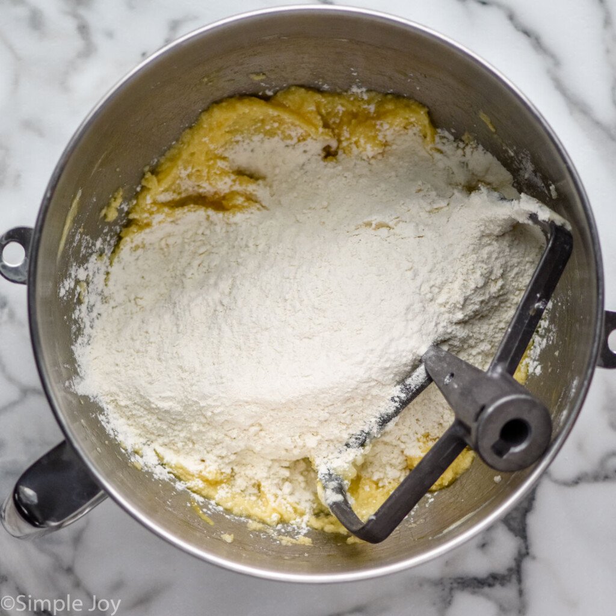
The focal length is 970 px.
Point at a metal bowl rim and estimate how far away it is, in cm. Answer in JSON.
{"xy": [260, 569], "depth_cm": 38.9}
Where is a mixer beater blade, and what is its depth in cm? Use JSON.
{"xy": [471, 405], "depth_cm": 35.8}
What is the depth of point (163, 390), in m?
0.432
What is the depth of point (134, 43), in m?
0.456
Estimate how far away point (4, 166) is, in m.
0.456
